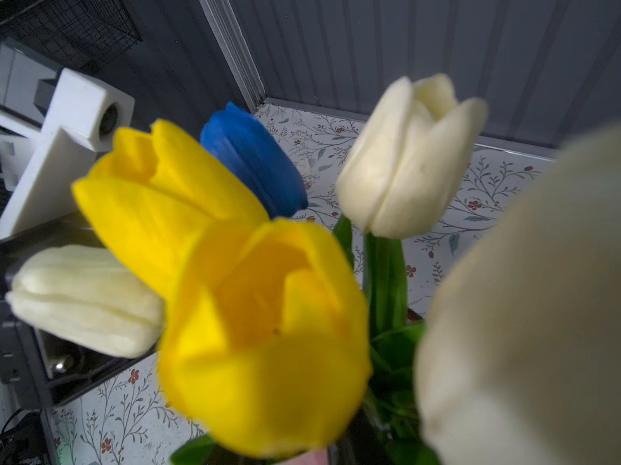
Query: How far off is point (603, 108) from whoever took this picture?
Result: 12.9 inches
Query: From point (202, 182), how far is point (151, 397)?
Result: 16.8 inches
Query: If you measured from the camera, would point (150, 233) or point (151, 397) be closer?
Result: Point (150, 233)
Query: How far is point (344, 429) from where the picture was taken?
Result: 2.4 inches
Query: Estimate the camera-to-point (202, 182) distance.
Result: 2.5 inches
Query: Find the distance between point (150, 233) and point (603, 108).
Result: 19.4 inches
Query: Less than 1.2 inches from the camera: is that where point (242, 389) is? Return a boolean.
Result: False
